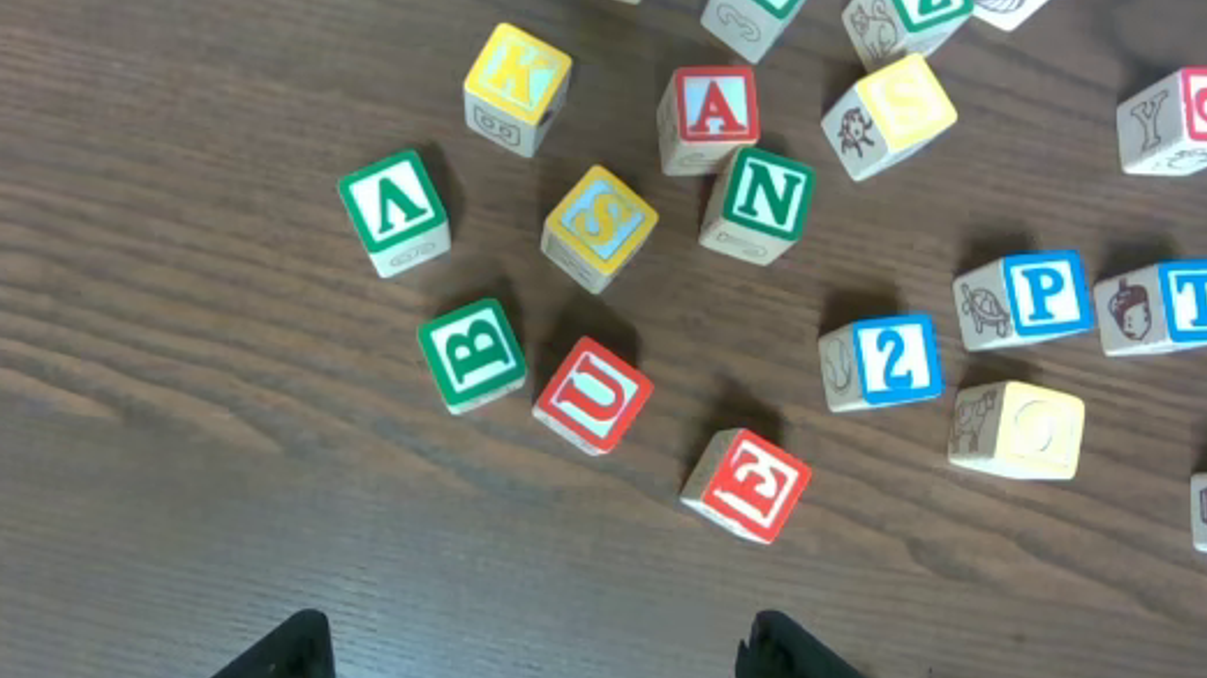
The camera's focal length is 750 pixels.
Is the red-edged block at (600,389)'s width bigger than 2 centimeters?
yes
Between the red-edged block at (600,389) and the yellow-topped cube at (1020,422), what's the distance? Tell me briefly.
About 15 centimeters apart.
